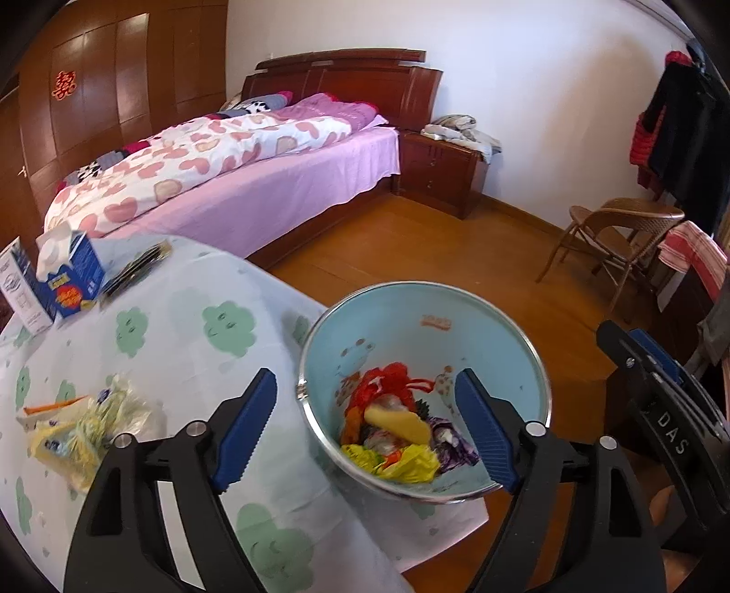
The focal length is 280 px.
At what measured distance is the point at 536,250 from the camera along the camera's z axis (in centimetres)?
152.1

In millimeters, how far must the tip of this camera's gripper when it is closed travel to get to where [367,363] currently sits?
229

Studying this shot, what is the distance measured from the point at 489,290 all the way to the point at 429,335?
101.7 centimetres

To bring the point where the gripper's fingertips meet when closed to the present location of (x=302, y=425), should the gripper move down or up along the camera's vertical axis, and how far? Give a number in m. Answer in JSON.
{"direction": "down", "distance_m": 0.048}

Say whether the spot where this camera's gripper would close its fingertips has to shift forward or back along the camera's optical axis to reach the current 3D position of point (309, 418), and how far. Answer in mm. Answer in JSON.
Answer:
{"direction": "forward", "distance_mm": 45}

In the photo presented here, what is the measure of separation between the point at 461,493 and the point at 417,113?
194.8 cm

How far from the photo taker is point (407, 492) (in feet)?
0.475

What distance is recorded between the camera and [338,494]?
0.160 meters

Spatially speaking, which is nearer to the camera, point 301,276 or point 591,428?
point 591,428

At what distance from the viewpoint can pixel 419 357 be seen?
1.176ft

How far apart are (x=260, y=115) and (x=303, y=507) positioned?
6.126 ft

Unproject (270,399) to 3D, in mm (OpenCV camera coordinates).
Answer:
(-37, 38, 100)

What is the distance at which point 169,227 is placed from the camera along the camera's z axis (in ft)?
2.351

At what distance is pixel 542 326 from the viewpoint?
1066mm

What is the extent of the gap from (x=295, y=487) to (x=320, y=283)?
1.069 meters

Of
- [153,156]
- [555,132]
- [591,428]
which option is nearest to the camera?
[591,428]

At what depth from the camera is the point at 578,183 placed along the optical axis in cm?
138.5

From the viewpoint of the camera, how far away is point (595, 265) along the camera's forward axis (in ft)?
4.768

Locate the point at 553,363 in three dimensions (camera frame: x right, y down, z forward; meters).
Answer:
(0.751, 0.254, 0.926)

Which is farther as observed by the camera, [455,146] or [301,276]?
[455,146]

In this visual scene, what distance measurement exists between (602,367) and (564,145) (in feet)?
4.608

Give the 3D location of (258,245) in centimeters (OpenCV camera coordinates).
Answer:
(-44.3, -22.8, 110.2)

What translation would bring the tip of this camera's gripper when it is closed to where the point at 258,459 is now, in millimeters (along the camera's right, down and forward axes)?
(-65, 63, 14)

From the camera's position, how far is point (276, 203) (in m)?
1.079

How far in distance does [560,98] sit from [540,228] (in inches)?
38.68

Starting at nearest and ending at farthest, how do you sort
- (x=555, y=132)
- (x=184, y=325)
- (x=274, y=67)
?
(x=184, y=325) < (x=555, y=132) < (x=274, y=67)
